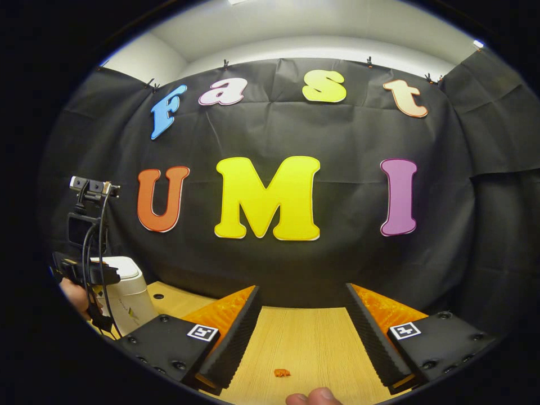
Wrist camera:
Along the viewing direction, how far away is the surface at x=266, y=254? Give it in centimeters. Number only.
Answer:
55.8
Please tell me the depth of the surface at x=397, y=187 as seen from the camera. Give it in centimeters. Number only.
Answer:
47.0
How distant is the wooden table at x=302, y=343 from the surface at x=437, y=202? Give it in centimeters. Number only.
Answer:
72.7
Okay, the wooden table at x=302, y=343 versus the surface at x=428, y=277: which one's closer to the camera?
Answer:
wooden table at x=302, y=343
